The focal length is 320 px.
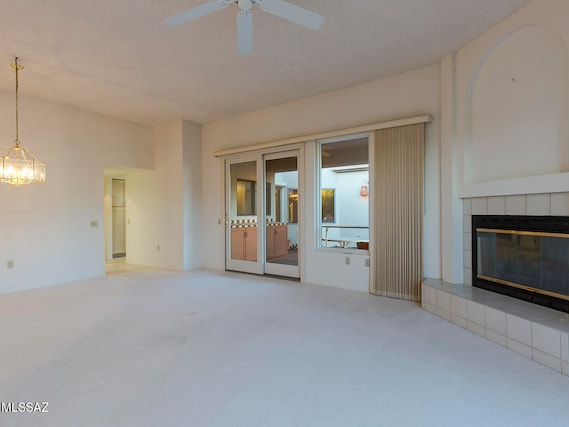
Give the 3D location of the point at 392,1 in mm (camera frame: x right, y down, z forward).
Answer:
(914, -1798, 2709)

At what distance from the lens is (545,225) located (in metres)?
2.76

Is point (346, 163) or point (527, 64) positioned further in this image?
point (346, 163)

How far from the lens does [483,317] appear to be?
111 inches

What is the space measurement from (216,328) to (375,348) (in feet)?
4.80

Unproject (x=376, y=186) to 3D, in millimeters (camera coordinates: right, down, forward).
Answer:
(1226, -361, 4265)

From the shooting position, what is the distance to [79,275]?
528 centimetres

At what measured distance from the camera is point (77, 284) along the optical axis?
16.3 ft

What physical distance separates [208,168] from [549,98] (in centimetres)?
516

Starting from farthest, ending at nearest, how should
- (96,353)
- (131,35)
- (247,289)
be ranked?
(247,289) → (131,35) → (96,353)

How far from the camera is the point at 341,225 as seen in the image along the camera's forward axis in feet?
19.5

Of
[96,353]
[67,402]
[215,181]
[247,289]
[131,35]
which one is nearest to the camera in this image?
[67,402]

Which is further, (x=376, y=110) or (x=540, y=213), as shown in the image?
(x=376, y=110)

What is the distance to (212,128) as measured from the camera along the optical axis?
20.4 ft

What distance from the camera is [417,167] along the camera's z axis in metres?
3.93

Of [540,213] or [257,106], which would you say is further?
[257,106]

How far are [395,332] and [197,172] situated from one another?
4726mm

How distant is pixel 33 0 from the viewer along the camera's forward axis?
258 cm

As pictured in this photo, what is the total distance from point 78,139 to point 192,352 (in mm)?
4533

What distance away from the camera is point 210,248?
20.6 feet

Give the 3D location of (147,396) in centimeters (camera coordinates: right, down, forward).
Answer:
(-83, 111, 192)

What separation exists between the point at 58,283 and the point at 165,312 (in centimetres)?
270

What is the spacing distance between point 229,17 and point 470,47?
2535 mm
